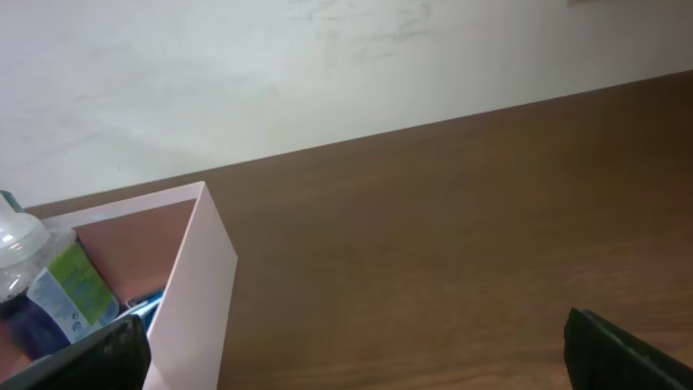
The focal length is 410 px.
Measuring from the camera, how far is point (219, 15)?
537 millimetres

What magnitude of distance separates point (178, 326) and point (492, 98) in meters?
0.526

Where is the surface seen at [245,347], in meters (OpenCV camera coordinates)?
(-0.079, 0.118, 0.320)

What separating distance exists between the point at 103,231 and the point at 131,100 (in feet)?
0.908

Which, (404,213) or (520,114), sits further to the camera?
(520,114)

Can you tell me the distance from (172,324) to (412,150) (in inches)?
15.15

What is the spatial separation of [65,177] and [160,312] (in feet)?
1.740

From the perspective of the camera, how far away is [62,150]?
0.619 m

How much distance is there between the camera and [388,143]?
585 millimetres

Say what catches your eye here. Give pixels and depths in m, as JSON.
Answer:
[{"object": "pale wall", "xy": [324, 48], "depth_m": 0.564}]

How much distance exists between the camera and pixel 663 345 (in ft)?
0.840

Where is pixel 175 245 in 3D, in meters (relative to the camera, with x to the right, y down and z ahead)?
(-0.167, 0.049, 0.402)

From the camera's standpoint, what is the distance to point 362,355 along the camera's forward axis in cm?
29.3

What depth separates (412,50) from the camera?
1.869 ft

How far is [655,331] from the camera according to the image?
26.5 centimetres

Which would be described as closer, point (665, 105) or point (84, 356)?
point (84, 356)

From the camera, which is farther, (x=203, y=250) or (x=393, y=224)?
(x=393, y=224)

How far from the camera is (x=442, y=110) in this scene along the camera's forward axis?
614 millimetres
